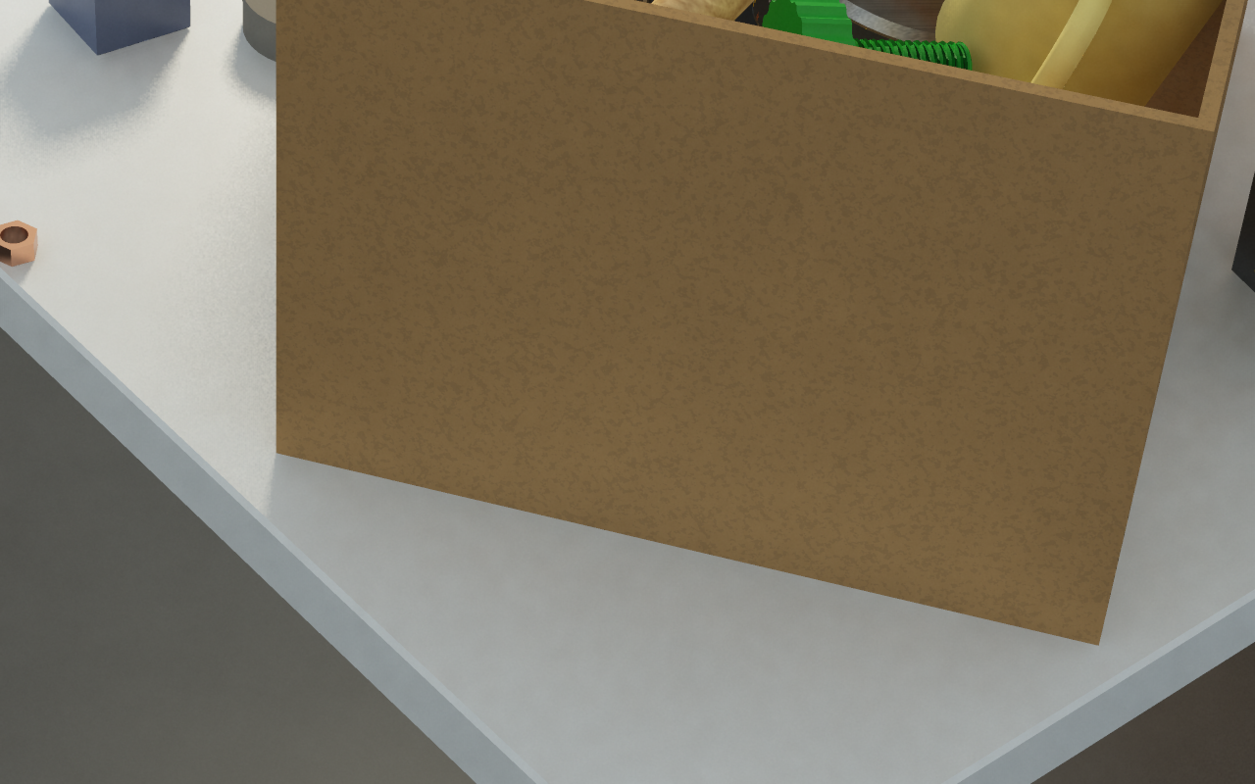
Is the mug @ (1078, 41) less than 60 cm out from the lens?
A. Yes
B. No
B

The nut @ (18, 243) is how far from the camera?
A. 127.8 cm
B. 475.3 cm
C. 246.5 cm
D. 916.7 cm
A

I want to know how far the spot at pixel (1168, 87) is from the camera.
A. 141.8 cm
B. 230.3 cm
A

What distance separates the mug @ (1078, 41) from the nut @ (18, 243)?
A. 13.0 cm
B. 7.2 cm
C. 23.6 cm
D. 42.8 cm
D

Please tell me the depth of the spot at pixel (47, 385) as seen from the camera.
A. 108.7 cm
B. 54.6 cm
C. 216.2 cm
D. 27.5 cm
C

